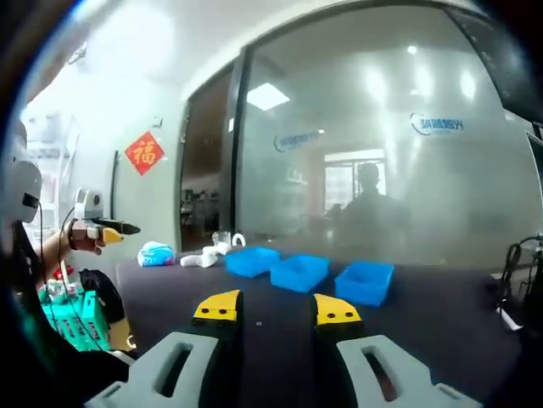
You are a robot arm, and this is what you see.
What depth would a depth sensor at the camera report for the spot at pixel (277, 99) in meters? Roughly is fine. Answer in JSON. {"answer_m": 0.85}
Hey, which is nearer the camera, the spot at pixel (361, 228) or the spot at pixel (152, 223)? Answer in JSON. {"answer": "spot at pixel (361, 228)"}
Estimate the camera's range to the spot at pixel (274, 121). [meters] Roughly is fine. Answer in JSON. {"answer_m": 0.87}
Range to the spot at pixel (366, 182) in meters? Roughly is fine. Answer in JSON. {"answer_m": 0.61}
